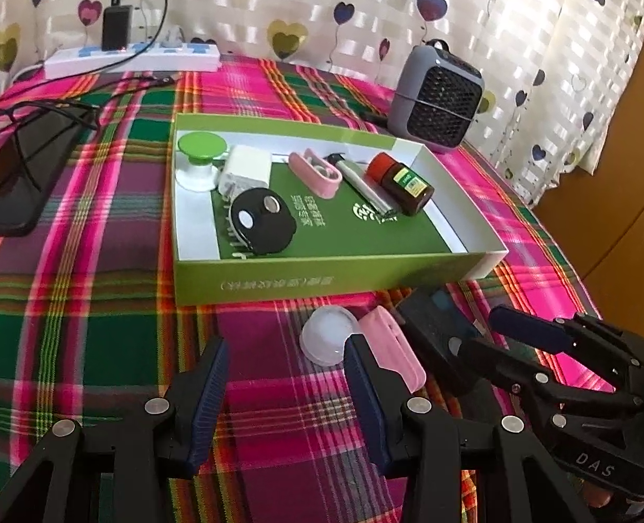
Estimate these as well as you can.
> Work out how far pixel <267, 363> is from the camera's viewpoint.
14.8 centimeters
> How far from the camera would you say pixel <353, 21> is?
45.3 centimeters
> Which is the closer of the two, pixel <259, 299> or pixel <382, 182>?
pixel <259, 299>
